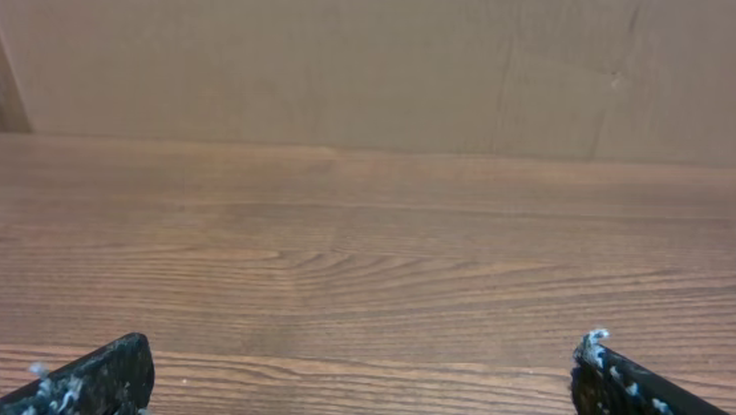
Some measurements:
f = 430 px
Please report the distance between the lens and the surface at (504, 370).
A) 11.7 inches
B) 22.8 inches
A) 11.7 inches
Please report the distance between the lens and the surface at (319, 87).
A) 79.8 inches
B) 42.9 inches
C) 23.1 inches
C) 23.1 inches
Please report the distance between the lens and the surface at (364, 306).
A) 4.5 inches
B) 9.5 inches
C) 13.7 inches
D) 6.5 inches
C) 13.7 inches
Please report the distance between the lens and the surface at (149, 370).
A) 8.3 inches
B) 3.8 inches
B) 3.8 inches
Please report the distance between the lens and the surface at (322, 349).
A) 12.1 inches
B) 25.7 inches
A) 12.1 inches
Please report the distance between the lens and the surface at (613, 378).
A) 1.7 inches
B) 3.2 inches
B) 3.2 inches
